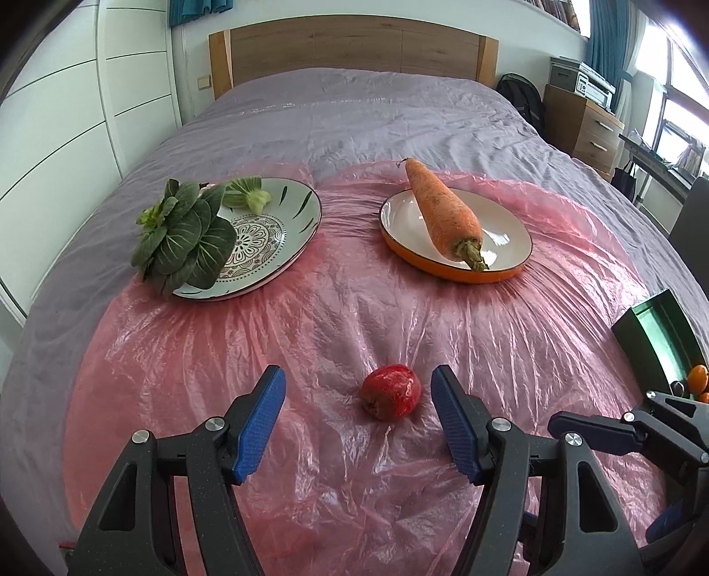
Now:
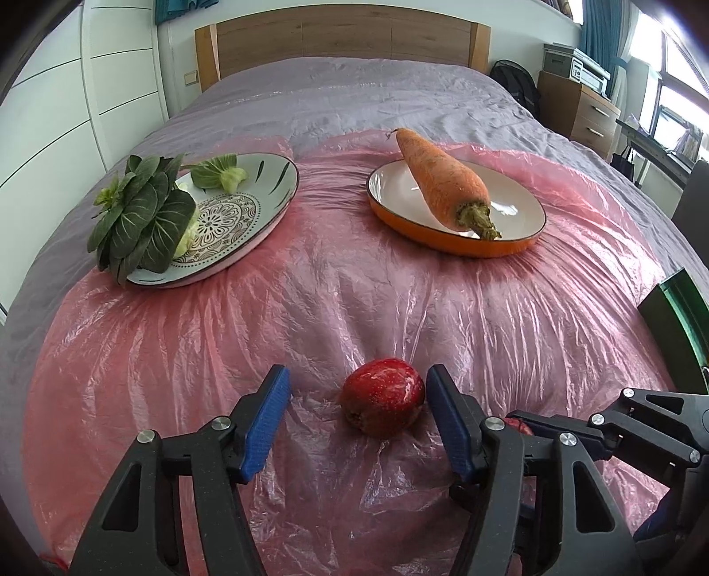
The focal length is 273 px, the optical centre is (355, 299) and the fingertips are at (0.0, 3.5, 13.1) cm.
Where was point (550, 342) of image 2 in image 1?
[523, 355]
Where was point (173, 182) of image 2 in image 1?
[216, 211]
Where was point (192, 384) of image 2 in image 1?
[244, 383]
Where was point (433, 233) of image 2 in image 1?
[433, 264]
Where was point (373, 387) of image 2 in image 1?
[384, 384]
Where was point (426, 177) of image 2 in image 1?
[430, 213]
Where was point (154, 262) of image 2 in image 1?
[199, 279]
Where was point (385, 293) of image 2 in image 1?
[394, 314]
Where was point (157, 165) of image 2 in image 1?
[199, 193]
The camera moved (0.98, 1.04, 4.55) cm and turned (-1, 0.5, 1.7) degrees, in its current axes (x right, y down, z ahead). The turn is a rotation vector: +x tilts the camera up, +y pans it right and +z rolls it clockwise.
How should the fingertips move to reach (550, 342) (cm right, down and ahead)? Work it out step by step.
Match in image 1: (523, 355)
Lens distortion: too large to triangulate
Depth ≈ 13.3 cm
Right of the camera ≈ 11.8 cm
Down from the camera ≈ 2.6 cm
Offset = (right, down, depth) - fingertips = (11.8, 2.6, 13.3) - (0.0, 3.5, 13.1) = (11.8, -0.9, 0.2) cm
If I closed now, would that point be between the fingertips? no
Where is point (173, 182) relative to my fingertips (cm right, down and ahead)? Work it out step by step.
Match in image 1: (216, 211)
Lens distortion: too large to triangulate
Depth ≈ 15.0 cm
Right of the camera ≈ -13.0 cm
Down from the camera ≈ -8.4 cm
Offset = (right, down, depth) - fingertips = (-13.0, -8.4, 15.0) - (0.0, 3.5, 13.1) = (-13.0, -11.9, 1.9) cm
If I closed now, would that point be between the fingertips? no
